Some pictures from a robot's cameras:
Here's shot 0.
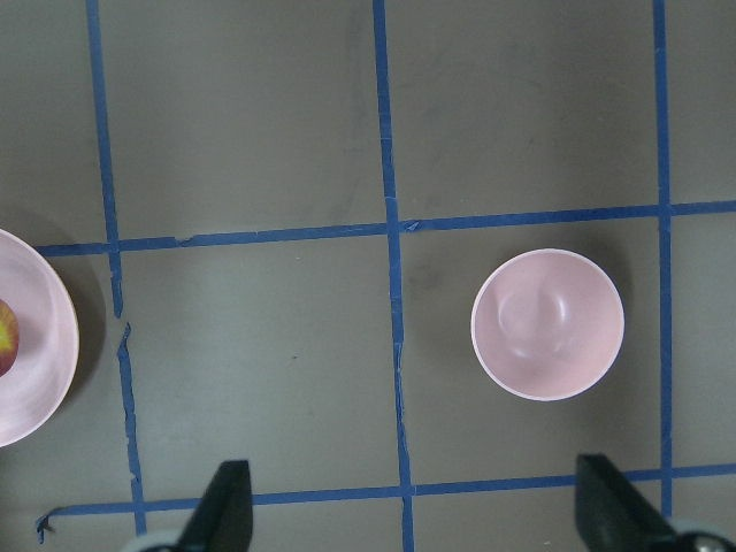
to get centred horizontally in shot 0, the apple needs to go right.
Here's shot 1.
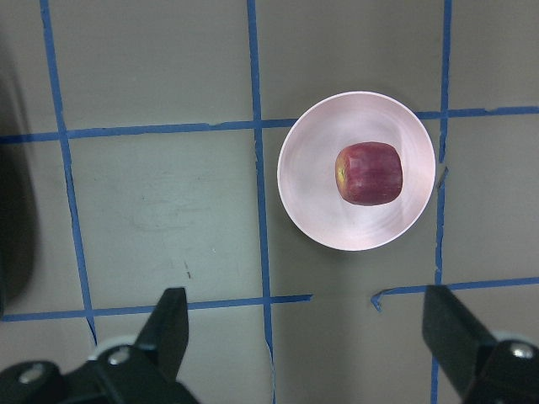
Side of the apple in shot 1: right.
